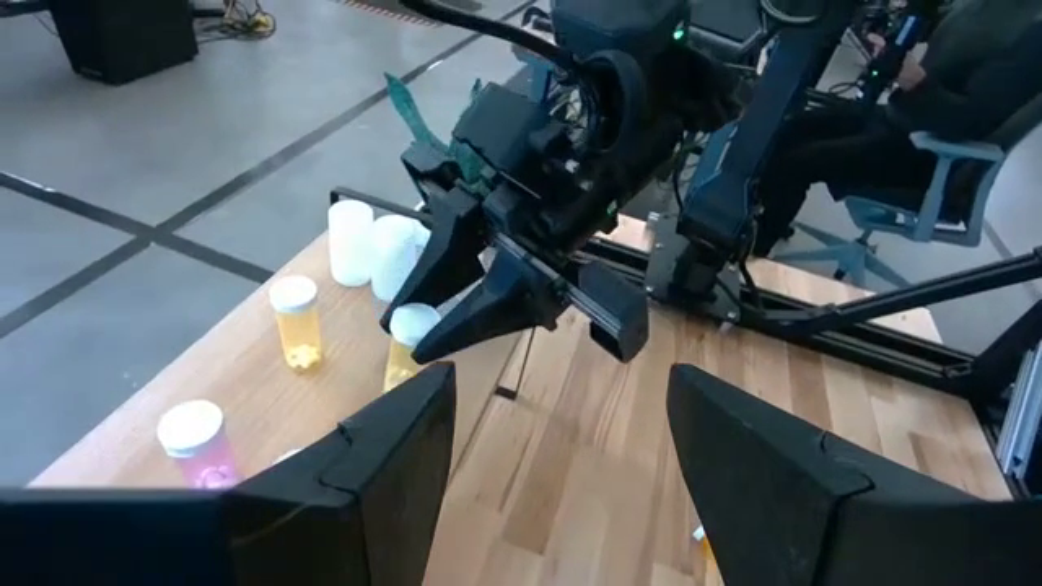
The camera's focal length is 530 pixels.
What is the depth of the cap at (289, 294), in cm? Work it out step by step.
Real span ≈ 2.7 cm
Opposite edges: (269, 294), (316, 294)
Span in pixels = 316 − 269 = 47 px
Distance from the camera = focal length × real span ÷ span in pixels = 530 × 2.7 ÷ 47 = 30.4 cm
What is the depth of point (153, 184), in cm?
215.5
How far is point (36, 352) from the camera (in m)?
1.477
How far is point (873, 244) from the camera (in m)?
2.428
